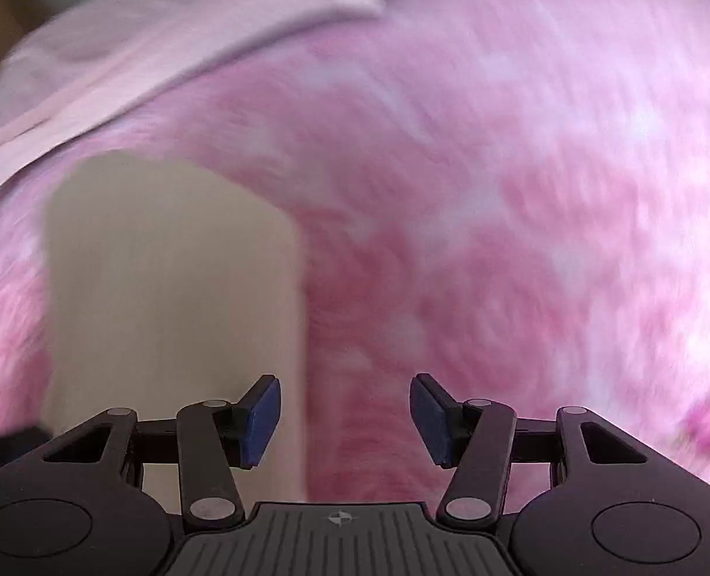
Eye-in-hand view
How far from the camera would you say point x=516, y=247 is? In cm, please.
26.7 cm
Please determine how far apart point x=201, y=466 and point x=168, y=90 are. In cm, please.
65.7 cm
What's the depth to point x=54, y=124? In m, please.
0.552 m
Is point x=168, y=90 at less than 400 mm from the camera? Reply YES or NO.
NO
